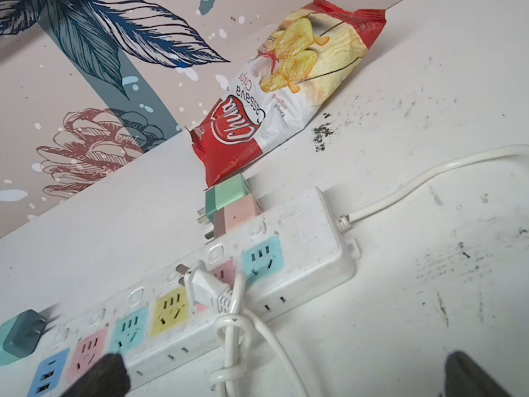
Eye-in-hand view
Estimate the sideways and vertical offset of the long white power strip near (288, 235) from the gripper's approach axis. Move 1 centimeter to the right and 8 centimeters down.
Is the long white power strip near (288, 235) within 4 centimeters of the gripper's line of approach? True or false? false
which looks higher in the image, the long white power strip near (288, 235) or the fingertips In the image, the long white power strip near (288, 235) appears higher than the fingertips.
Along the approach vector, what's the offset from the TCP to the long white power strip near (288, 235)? The long white power strip near (288, 235): 16 centimeters.
